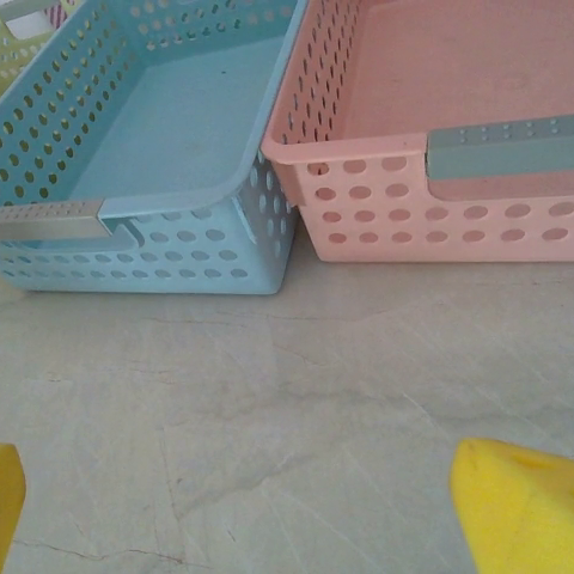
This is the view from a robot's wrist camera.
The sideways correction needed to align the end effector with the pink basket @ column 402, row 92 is 11.1 cm to the right.
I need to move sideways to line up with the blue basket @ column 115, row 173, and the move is 9.0 cm to the left.
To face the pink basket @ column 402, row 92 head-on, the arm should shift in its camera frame up.
